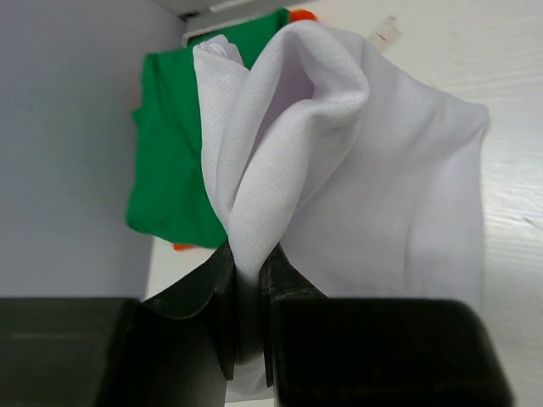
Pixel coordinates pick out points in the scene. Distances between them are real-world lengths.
Between the spot at (155,33) and the spot at (372,256), the distance is 41.7 centimetres.
Comparing the spot at (263,227) with the spot at (372,256), the nearer to the camera is the spot at (263,227).
The camera's distance to the spot at (389,209) comes out to 24.3 centimetres.
Measured from the camera, the spot at (155,33) is 45.5 centimetres away.
Looking through the camera, the spot at (177,19) is about 48.2 centimetres away.
The spot at (121,217) sits 44.7 centimetres from the camera.
